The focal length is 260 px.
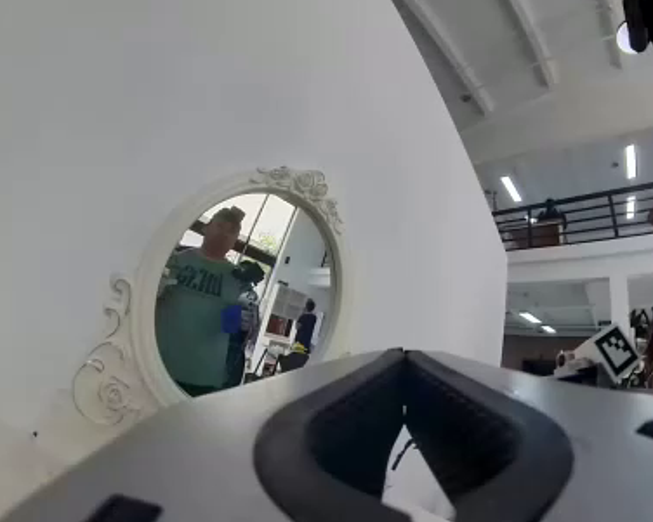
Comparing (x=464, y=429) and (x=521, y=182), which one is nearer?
(x=464, y=429)

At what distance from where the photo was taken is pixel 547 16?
2.068 meters

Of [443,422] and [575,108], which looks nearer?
[443,422]

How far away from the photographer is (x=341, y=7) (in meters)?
0.868

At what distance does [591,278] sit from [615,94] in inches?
151.16

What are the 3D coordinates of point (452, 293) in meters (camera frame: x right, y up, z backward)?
(0.615, -0.181, -1.207)

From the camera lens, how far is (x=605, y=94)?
7.980 ft

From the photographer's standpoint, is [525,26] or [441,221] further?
[525,26]

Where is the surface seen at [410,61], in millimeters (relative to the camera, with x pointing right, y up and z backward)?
(415, 1124, -1162)

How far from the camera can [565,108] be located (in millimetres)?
3086

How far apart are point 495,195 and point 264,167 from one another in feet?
19.794

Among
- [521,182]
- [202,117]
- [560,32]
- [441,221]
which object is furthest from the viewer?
[521,182]

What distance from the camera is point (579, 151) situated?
10.768 ft

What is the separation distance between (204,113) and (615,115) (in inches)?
241.98

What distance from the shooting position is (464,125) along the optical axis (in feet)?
15.347

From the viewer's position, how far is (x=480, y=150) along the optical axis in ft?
14.649

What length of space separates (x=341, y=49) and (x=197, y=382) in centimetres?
120.1

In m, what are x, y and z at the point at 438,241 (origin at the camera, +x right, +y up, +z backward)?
(0.528, 0.084, -1.168)

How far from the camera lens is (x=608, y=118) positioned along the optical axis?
2.517m

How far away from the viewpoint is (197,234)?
2.042 ft

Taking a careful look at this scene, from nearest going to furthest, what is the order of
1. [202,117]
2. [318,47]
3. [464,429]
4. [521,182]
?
[464,429] → [202,117] → [318,47] → [521,182]

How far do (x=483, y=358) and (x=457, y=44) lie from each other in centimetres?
493.8

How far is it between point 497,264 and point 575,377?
1.730 meters
